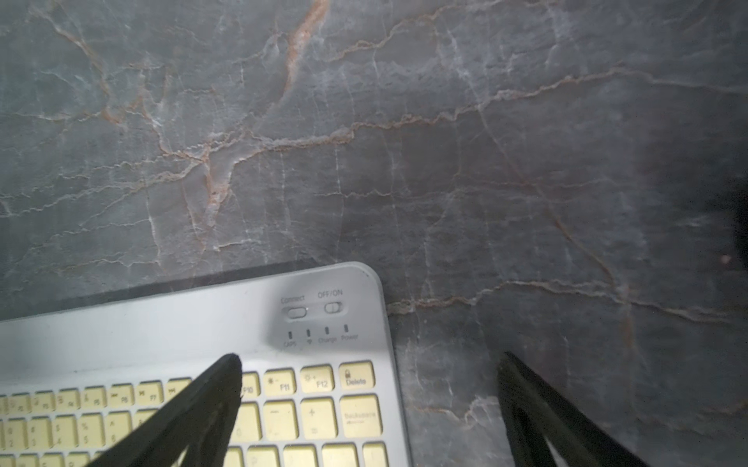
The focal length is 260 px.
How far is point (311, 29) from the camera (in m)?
0.116
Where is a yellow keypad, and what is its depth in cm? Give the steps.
Position in the image: (318, 381)
Edge pixels: (301, 381), (333, 377)
Size in the image = √((333 - 301)² + (381 - 377)²) = 32 px
Real size ≈ 1.4 cm
Distance from the camera = focal length · real size / size in the image = 260 · 1.4 / 32 = 11.4 cm
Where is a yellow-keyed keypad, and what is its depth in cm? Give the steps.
Position in the image: (281, 429)
Edge pixels: (265, 422), (296, 419)
Size in the image = √((296 - 265)² + (422 - 419)²) = 31 px
Real size ≈ 1.4 cm
Distance from the camera = focal length · real size / size in the image = 260 · 1.4 / 31 = 11.7 cm
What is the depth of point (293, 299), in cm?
11.3
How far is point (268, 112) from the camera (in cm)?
11.8
